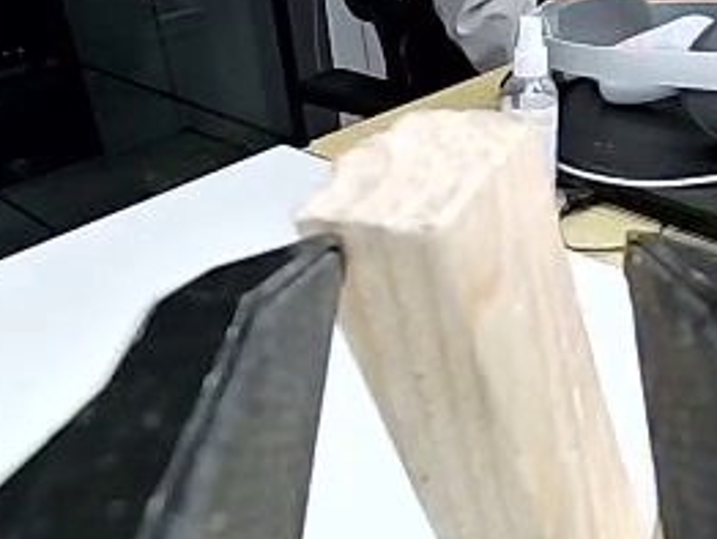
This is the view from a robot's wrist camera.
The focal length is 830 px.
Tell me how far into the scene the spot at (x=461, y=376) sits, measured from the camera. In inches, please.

About 4.5 inches.

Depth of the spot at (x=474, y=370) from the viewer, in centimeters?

Close to 11.2 centimeters.

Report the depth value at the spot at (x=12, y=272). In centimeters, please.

About 57.0 centimeters from the camera.

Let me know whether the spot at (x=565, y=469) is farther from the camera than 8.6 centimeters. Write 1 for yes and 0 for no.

1

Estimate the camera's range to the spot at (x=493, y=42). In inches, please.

It's 38.4 inches away.

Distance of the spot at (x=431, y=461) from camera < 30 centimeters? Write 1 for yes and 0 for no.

1

